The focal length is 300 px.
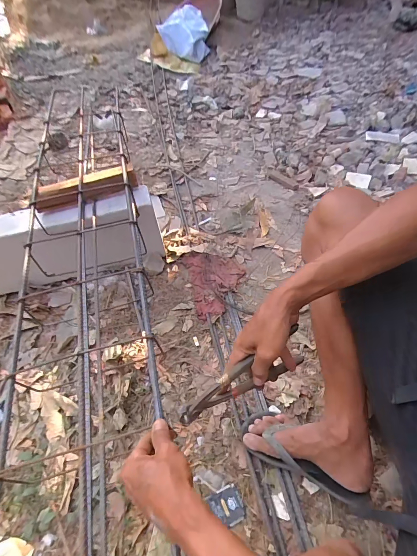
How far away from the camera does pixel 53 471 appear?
609 mm

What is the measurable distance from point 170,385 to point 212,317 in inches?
8.23

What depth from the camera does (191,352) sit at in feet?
2.512

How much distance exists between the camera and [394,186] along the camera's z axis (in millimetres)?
1069

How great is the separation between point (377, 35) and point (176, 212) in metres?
1.450

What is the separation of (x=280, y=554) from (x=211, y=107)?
169.5cm

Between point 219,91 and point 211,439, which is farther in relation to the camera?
point 219,91

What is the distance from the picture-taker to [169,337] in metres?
0.802

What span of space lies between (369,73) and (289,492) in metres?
1.719

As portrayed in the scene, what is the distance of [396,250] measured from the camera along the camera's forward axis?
0.379 metres

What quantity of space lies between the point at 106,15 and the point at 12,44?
0.572 meters

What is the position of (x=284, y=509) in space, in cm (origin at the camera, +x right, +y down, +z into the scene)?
(14.7, 44.7, 53.3)

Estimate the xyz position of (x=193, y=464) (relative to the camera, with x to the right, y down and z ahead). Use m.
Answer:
(-0.030, 0.394, 0.599)

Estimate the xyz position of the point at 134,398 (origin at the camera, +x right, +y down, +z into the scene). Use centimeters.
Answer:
(-17.3, 28.8, 69.5)

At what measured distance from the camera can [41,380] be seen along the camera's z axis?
0.756 metres

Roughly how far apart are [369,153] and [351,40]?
2.850 feet

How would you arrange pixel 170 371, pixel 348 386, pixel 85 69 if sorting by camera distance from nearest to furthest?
1. pixel 348 386
2. pixel 170 371
3. pixel 85 69

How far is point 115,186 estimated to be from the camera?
785 mm

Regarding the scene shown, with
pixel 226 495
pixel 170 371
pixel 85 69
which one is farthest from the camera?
pixel 85 69

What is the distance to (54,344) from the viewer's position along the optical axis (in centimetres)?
81.4

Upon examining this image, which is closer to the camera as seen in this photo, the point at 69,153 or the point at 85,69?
the point at 69,153

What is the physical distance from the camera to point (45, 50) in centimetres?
191.8

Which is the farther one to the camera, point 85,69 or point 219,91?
point 85,69
